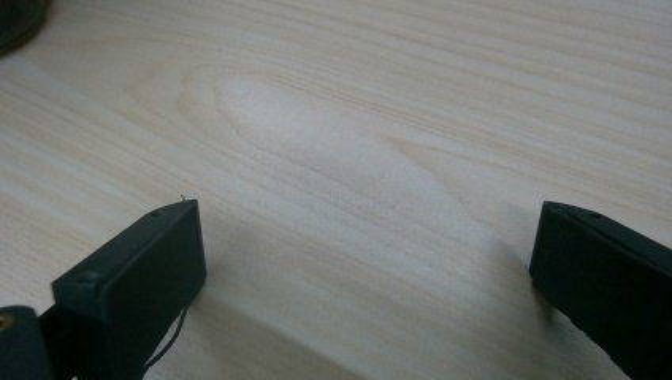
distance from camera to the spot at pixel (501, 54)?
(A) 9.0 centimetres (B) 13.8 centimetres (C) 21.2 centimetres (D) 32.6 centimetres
B
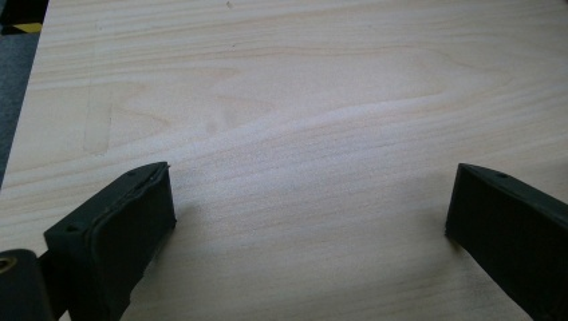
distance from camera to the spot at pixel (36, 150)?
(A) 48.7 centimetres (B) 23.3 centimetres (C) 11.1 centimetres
C
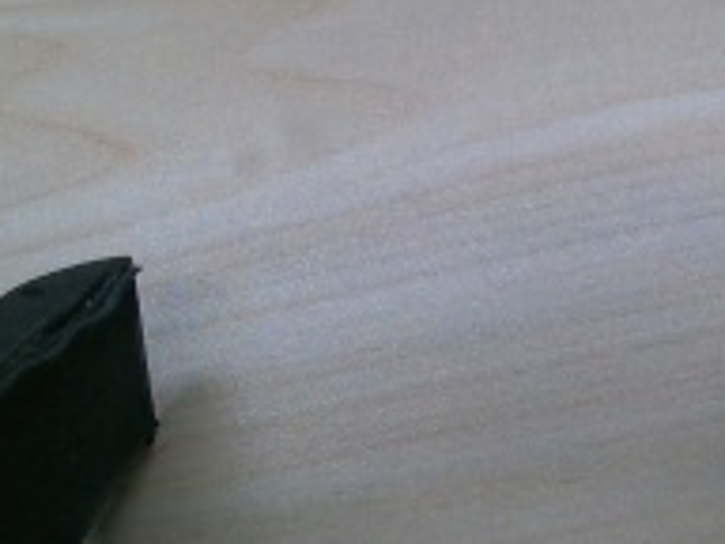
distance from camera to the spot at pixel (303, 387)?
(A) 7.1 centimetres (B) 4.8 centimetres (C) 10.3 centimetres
C
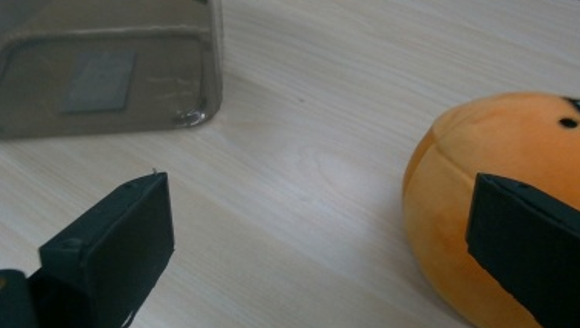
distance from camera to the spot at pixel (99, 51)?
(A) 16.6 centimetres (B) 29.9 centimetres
B
